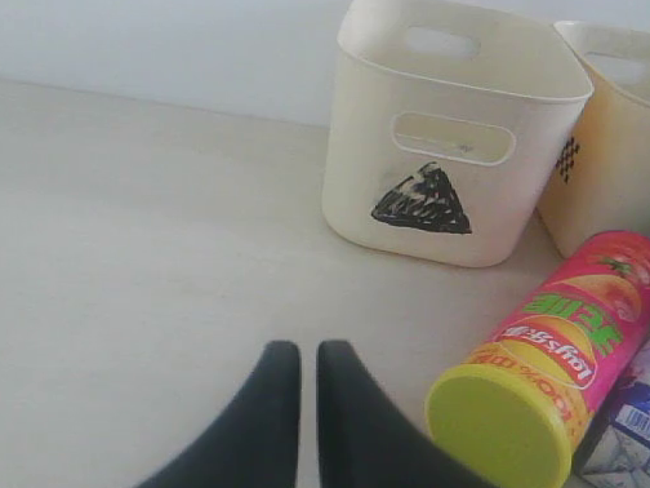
By my estimate, the spot at (432, 267) is 0.485 m from the camera.
The depth of the spot at (245, 101) is 0.659 m.
In this image, the depth of the spot at (155, 244) is roughly 0.451 m.
